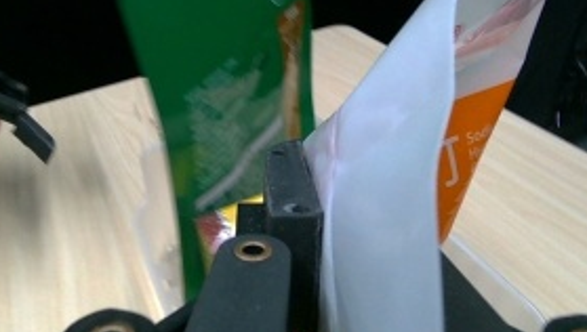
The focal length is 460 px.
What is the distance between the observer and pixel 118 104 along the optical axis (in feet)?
1.771

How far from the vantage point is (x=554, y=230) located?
0.368 m

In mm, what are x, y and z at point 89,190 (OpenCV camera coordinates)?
(-192, 23, 417)

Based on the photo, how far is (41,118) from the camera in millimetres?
520

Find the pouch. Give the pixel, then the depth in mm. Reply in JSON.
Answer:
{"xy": [413, 206], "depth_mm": 60}

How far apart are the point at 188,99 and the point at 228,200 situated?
62 mm

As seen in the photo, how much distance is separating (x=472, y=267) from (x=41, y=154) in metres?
0.349

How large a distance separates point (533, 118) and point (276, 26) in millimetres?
1344

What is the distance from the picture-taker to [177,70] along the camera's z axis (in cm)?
17.1

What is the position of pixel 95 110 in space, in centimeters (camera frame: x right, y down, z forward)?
(-23.8, -6.7, 53.0)

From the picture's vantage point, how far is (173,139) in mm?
179

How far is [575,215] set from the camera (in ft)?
1.250

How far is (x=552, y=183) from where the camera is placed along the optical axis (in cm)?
41.1

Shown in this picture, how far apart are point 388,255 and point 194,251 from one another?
15.7 centimetres

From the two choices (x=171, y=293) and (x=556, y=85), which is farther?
(x=556, y=85)

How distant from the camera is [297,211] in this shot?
81mm

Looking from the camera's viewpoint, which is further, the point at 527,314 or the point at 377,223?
the point at 527,314

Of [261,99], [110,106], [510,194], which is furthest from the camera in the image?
[110,106]
